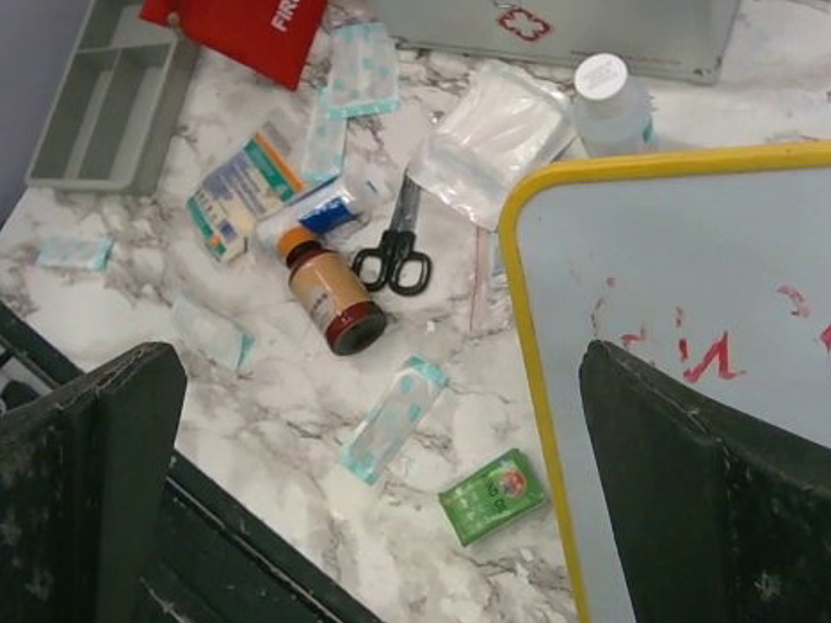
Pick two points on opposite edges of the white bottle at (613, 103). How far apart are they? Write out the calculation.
Real size ≈ 4.4 cm
Endpoints: (572, 107), (650, 100)
Size in pixels = √((650 - 572)² + (107 - 100)²) = 78 px
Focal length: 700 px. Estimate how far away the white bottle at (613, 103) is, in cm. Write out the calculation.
Distance = focal length × real size / size in pixels = 700 × 4.4 / 78 = 39.5 cm
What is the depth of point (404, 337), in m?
0.490
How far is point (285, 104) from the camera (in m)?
0.609
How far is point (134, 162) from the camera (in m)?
0.613
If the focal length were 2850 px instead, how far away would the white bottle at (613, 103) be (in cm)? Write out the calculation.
Distance = focal length × real size / size in pixels = 2850 × 4.4 / 78 = 160.8 cm
